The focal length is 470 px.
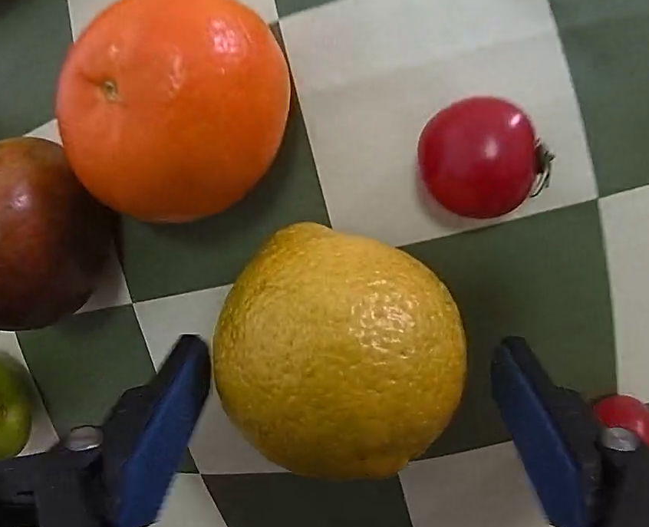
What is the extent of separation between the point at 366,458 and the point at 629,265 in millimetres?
93

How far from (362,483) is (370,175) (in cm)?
10.6

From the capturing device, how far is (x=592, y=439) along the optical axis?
7.3cm

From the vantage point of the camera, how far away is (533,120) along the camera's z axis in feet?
0.38

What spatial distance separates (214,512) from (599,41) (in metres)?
0.22

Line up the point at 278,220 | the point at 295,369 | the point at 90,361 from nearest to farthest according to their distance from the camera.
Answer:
1. the point at 295,369
2. the point at 278,220
3. the point at 90,361

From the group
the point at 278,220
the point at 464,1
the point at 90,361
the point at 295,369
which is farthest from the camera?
the point at 90,361

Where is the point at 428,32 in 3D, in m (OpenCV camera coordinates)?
(0.028, -0.063, 0.116)

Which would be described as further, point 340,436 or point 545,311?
point 545,311

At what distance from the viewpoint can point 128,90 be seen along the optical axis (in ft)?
0.30

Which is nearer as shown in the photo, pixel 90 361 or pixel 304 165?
pixel 304 165

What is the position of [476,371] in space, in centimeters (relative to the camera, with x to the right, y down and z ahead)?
(4.5, 3.3, 13.6)

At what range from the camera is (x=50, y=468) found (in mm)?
69

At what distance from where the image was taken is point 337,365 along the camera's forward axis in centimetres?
8.7

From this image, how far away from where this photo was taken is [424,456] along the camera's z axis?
14.7cm

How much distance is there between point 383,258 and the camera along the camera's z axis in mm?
98

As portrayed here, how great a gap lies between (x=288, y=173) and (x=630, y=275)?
10.6cm

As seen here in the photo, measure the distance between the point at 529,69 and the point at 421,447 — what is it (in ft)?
0.33

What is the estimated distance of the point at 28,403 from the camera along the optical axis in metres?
0.17

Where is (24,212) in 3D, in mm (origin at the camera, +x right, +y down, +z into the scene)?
(-81, -12, 109)

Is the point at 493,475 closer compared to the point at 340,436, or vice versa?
the point at 340,436

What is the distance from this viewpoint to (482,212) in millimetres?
108
